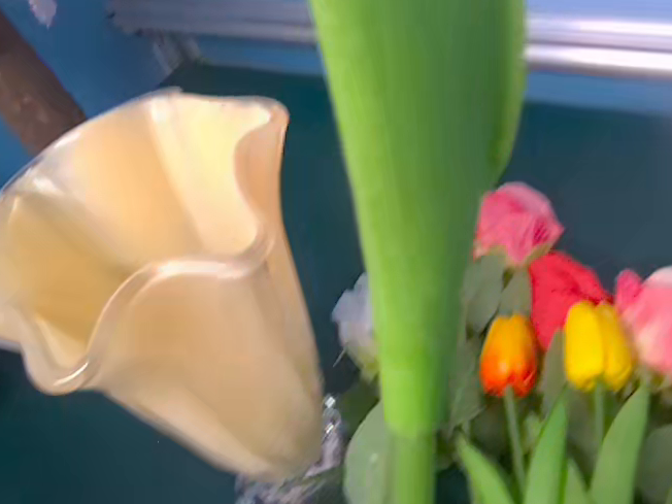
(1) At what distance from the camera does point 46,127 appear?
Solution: I'd estimate 54.7 cm.
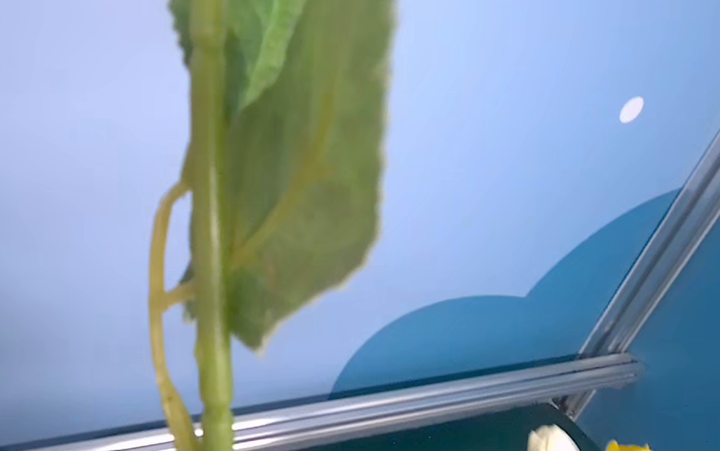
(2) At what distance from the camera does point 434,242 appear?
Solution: I'd estimate 56.7 cm.
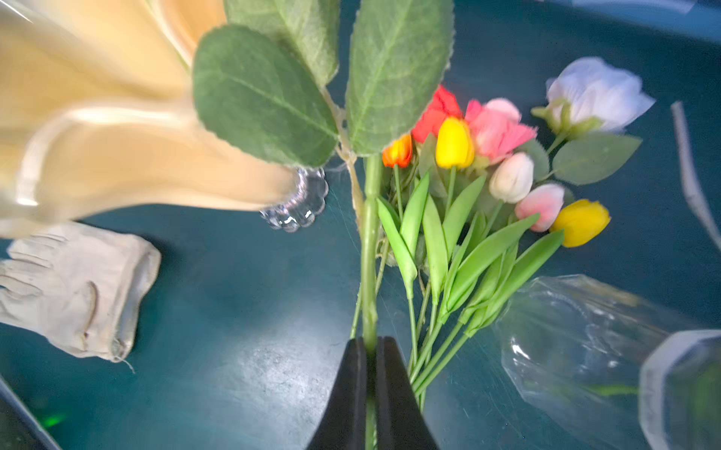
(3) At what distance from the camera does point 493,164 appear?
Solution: I'd estimate 25.1 cm.
